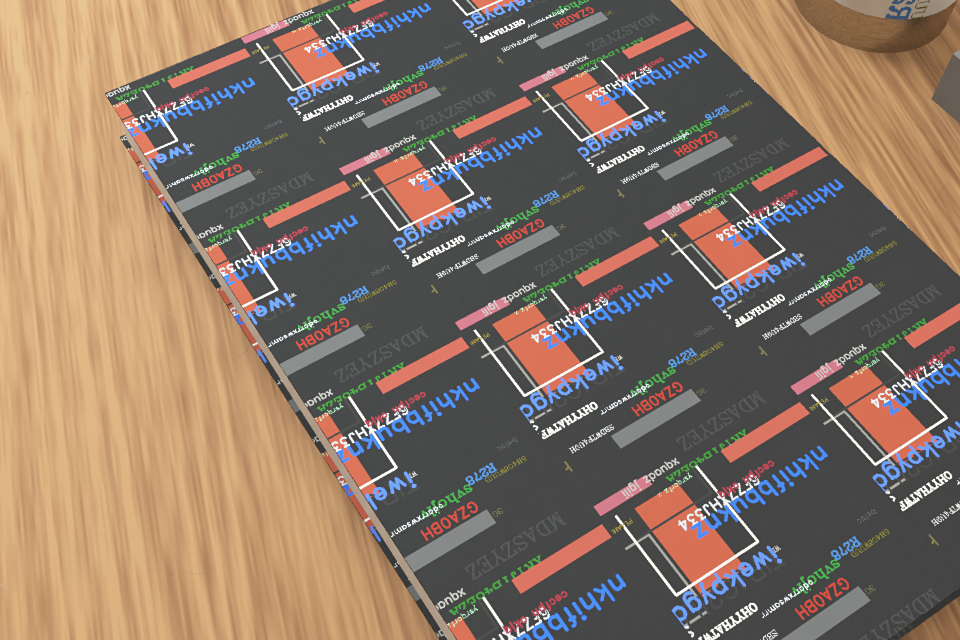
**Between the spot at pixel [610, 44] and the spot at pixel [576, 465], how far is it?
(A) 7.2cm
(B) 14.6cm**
B

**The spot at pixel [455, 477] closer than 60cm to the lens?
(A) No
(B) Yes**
B

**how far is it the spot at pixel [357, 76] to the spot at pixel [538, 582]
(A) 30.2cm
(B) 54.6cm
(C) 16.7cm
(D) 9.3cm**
C

